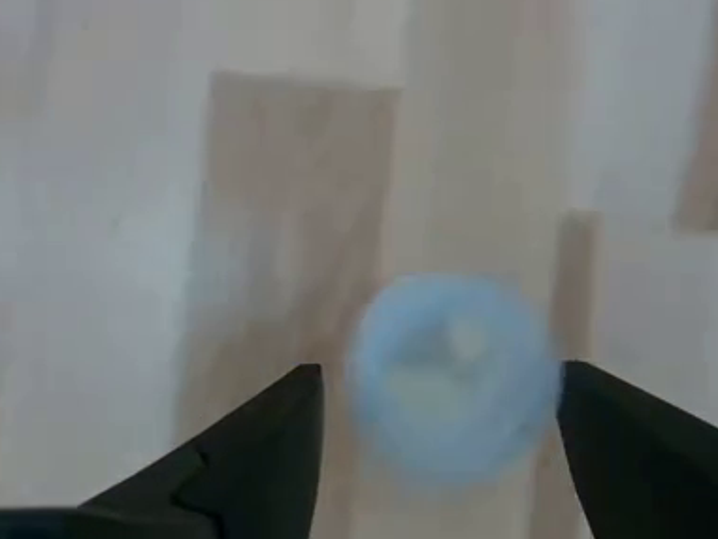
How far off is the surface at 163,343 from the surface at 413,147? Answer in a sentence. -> The surface at 413,147 and the surface at 163,343 are 79 mm apart.
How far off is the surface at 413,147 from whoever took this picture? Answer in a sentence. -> The depth at the surface at 413,147 is 152 mm.
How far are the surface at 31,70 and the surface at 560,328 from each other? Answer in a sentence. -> As the crow flies, the surface at 31,70 to the surface at 560,328 is 147 mm.
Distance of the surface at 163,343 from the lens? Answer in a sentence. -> The camera is separated from the surface at 163,343 by 153 mm.
